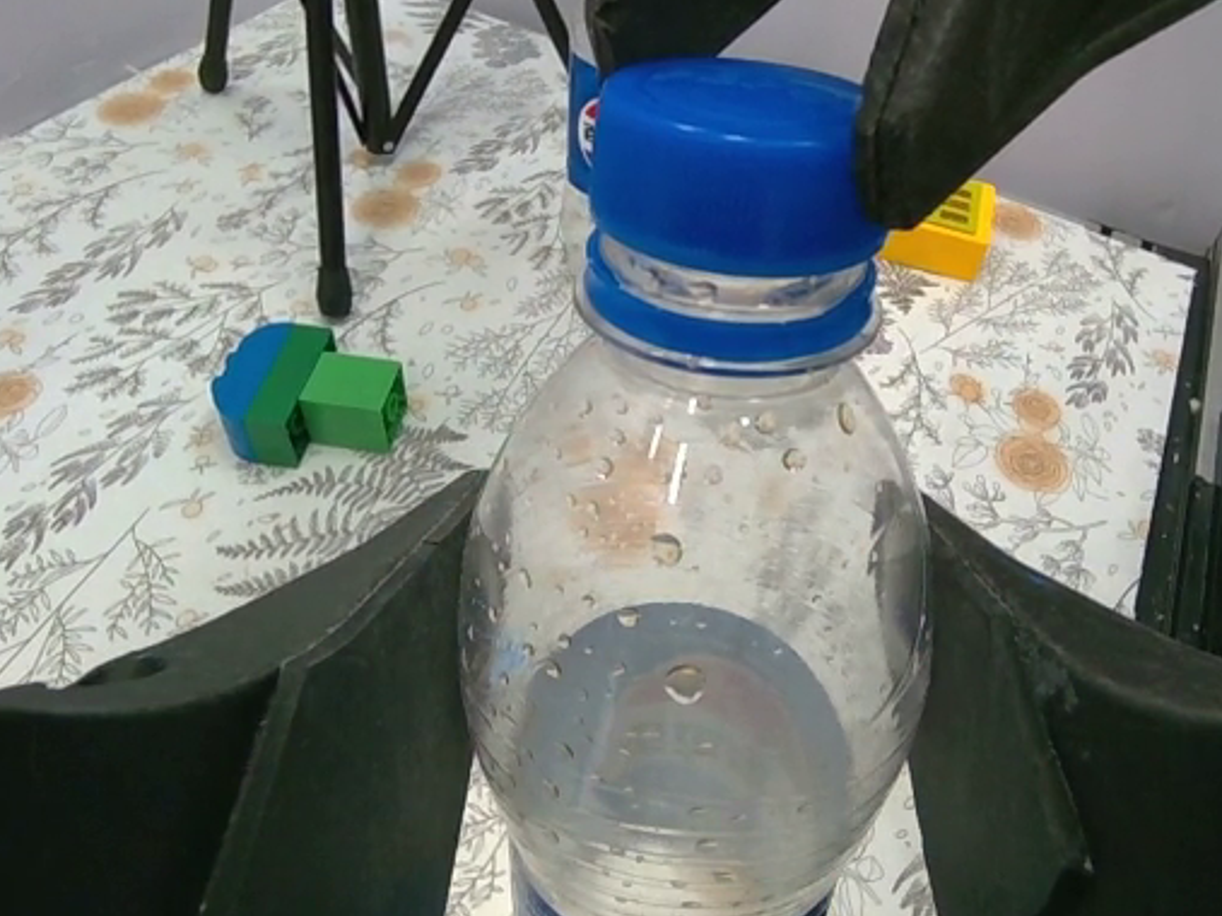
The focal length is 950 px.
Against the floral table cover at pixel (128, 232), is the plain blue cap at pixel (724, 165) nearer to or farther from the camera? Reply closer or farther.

Closer

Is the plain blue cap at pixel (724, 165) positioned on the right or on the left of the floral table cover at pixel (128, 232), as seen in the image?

Right

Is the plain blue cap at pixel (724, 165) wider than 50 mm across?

No

